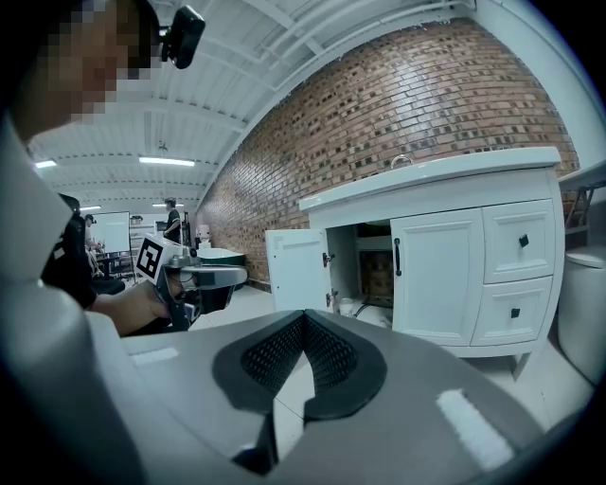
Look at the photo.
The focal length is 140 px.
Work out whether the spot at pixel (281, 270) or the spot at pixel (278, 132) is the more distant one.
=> The spot at pixel (278, 132).
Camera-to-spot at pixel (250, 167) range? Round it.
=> 1.8 meters.
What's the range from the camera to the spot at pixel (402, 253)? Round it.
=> 0.4 meters.
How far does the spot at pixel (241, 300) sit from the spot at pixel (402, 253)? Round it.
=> 1.7 meters.
